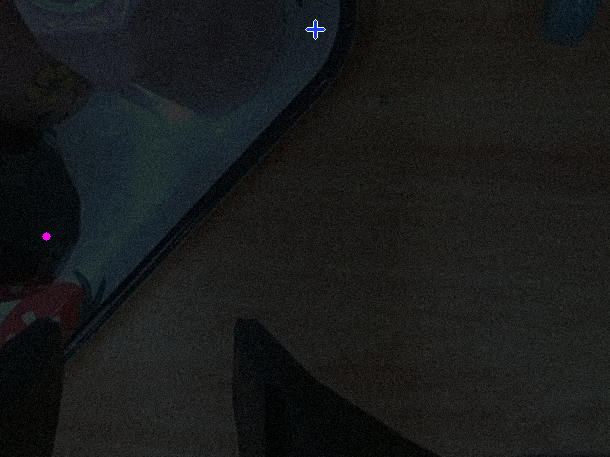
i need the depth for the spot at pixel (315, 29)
30.9 cm
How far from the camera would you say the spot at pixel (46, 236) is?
30.9 cm
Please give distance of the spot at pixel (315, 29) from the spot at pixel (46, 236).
14.7 cm
